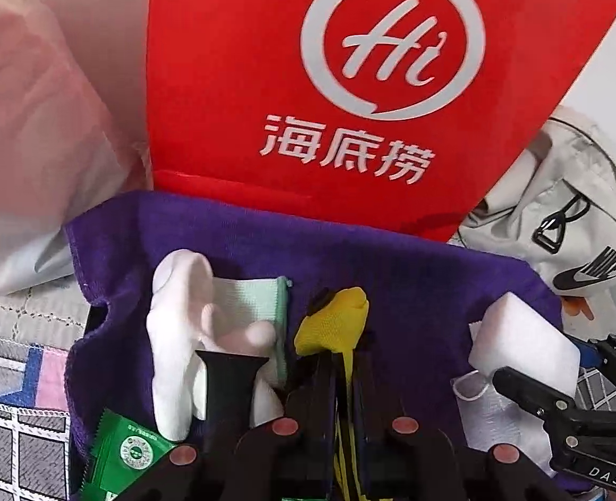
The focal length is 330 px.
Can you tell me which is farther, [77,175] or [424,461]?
[77,175]

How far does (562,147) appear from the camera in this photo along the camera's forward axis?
191 millimetres

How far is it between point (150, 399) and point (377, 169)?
0.590ft

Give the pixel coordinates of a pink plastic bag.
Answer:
(11, 112)

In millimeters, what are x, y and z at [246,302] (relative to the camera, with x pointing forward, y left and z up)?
(186, 36, -30)

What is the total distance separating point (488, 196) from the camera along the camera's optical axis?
0.776ft

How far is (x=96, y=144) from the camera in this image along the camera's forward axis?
15.3 cm

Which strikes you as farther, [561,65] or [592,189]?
[592,189]

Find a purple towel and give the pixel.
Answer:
[399,282]

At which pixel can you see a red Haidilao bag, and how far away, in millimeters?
[346,69], 134 millimeters

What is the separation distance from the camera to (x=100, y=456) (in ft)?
0.348

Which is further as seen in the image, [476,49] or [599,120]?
[599,120]

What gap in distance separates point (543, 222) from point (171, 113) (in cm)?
29.3

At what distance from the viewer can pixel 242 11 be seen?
0.360 ft

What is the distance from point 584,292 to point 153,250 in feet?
1.466

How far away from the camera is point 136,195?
0.591 feet

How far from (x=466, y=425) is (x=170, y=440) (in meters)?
0.186

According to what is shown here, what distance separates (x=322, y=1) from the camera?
0.351ft

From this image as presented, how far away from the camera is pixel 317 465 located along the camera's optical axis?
0.064 m

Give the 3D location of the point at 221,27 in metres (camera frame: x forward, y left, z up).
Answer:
(0.115, 0.040, 0.097)

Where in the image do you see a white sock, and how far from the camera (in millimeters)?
(182, 335), 124 millimeters
